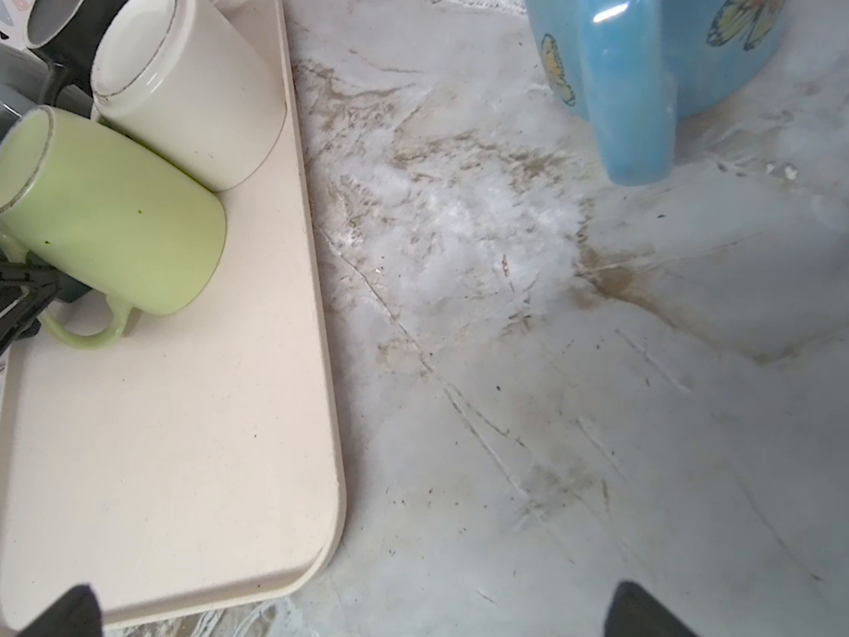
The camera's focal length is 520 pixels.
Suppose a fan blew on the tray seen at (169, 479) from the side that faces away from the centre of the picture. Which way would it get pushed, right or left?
Right.
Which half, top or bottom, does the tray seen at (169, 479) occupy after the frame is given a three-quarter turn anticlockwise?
Top.
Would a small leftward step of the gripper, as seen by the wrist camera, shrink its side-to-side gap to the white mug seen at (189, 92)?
Yes.
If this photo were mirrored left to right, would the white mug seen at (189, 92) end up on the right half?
Yes.
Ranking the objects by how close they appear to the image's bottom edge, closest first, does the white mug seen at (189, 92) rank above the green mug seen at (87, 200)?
No.
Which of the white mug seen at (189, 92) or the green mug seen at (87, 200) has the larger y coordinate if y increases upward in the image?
The white mug.
